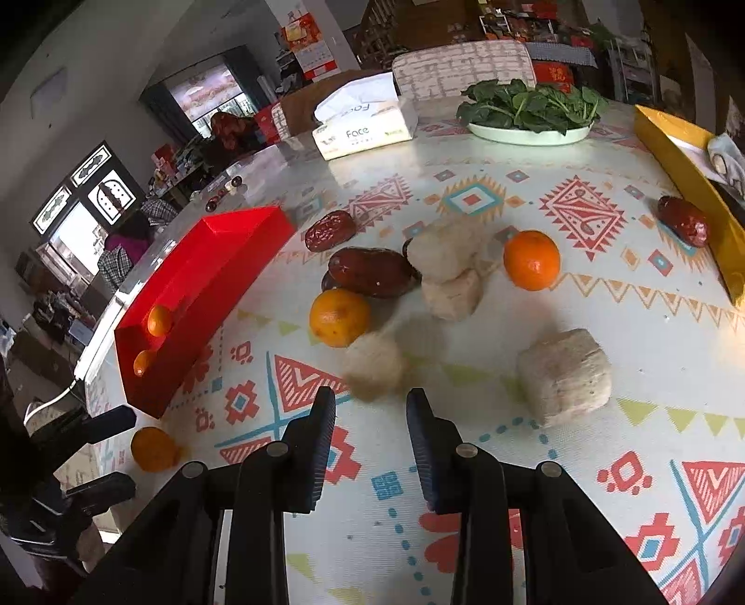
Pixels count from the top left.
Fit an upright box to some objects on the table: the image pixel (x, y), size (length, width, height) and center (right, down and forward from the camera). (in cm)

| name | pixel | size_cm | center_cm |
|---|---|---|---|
| beige root chunk | [566, 376] | [3.2, 2.9, 3.4] | [7.3, 3.1, 9.0] |
| beige root chunk | [373, 366] | [2.7, 2.3, 2.8] | [0.3, 3.3, 12.8] |
| beige root chunk | [443, 250] | [3.9, 2.1, 4.4] | [4.2, -1.7, 14.0] |
| beige root chunk | [456, 299] | [3.1, 1.8, 2.1] | [4.3, -0.2, 14.3] |

